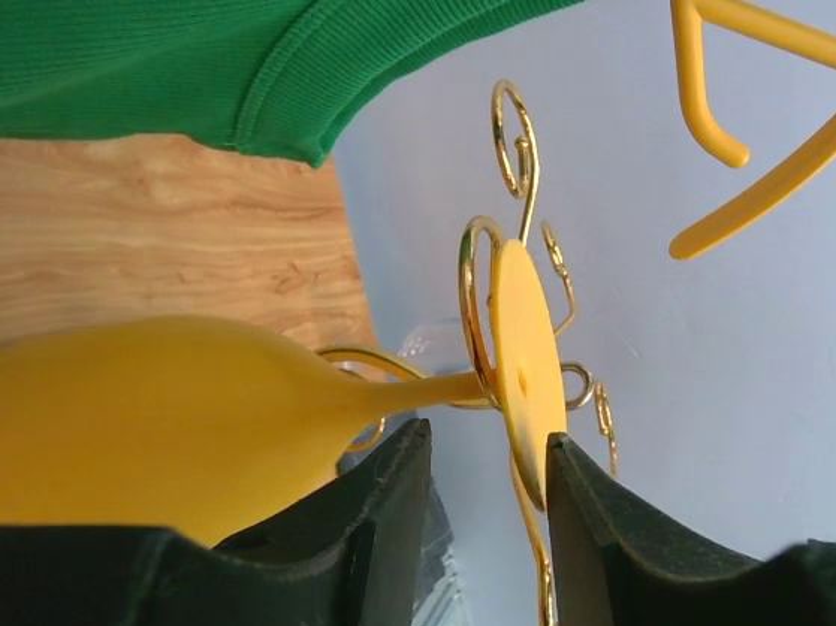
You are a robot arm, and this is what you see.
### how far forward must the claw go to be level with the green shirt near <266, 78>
Around 2.7 in.

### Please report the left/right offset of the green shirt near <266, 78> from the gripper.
2.3 in to the left.

